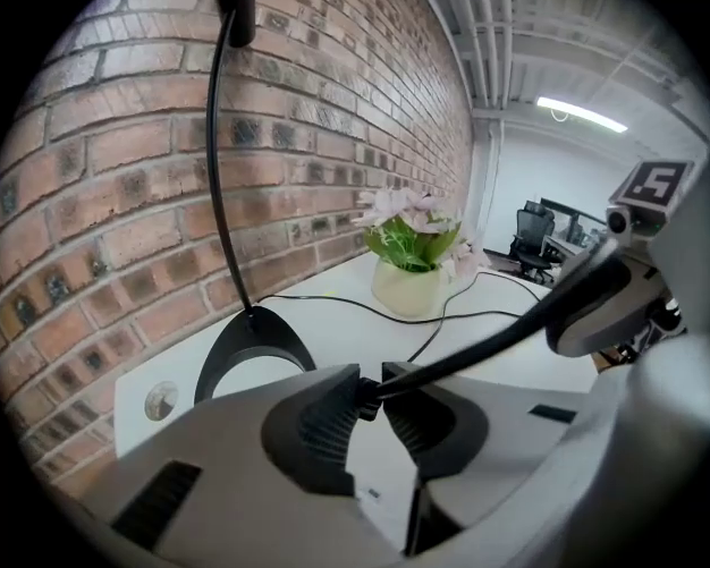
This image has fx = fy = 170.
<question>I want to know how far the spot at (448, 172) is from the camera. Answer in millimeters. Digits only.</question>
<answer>1098</answer>
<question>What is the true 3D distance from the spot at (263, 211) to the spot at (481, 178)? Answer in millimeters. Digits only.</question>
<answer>3683</answer>
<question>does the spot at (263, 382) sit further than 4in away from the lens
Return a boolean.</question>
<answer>True</answer>
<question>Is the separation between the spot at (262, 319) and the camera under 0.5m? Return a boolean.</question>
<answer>True</answer>
